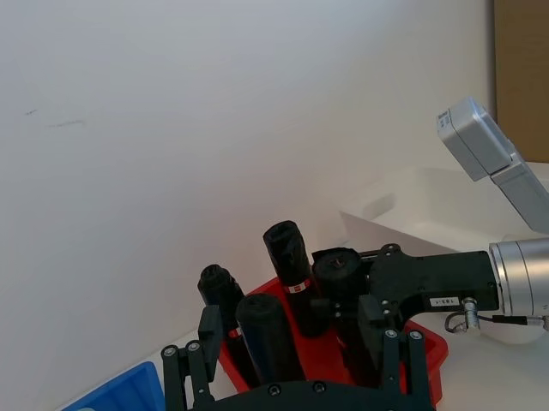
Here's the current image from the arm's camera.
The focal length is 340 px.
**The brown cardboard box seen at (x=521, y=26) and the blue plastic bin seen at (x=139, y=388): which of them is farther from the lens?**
brown cardboard box

